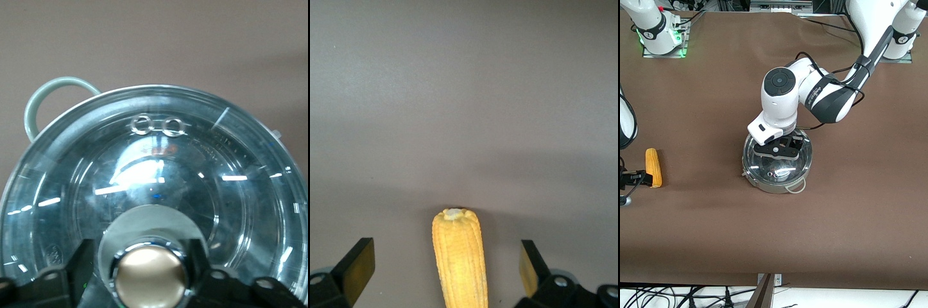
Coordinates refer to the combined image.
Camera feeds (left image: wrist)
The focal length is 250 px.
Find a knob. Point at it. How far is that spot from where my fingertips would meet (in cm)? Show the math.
Where the fingertips would meet: pixel (140, 251), depth ≈ 16.4 cm
Knob: pixel (151, 277), depth ≈ 12.9 cm
Forward = object depth - fingertip depth = 12.9 - 16.4 = -3.5 cm
Right of the fingertips ≈ 0.8 cm
Down from the fingertips ≈ 0.0 cm
Total distance = √(forward² + right² + down²) = √((-3.5)² + 0.8² + 0.0²) = 3.6 cm
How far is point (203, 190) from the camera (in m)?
0.200
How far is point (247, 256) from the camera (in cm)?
19.8
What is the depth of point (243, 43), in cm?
31.5
